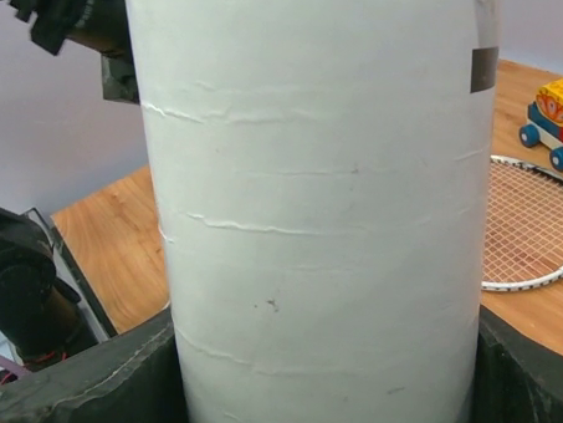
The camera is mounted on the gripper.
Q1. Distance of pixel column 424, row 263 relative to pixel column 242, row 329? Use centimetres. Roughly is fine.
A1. Just about 3 centimetres.

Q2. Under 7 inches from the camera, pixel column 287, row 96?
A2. yes

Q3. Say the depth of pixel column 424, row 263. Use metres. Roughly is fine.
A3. Approximately 0.08 metres.

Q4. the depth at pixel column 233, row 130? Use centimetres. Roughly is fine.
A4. The depth is 7 centimetres.

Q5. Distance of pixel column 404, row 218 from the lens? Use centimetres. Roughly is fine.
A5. Maybe 7 centimetres.

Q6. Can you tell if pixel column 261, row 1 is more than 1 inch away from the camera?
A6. yes

